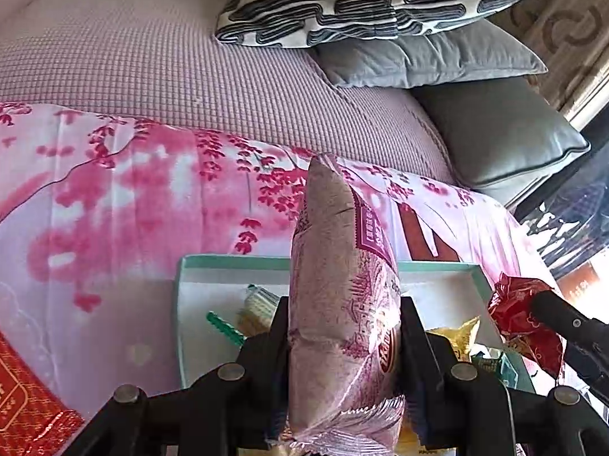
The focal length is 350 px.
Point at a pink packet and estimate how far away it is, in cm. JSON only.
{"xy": [342, 310], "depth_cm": 8.9}
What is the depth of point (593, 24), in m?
0.60
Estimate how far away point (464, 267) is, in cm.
33.9
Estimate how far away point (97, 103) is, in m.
0.26
